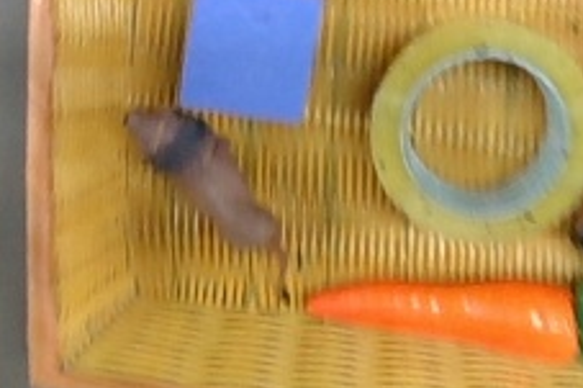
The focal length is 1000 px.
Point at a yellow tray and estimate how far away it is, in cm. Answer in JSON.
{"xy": [152, 319], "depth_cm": 52.2}
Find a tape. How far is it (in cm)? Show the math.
Position in the image: (543, 196)
Endpoints: (486, 21), (486, 237)
Span in pixels = 237 - 21 = 216 px
Physical span ≈ 11.5 cm
Distance = focal length × physical span / span in pixels = 1000 × 11.5 / 216 = 53.2 cm
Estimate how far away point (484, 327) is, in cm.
51.8
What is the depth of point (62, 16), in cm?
46.2
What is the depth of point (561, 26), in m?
0.518
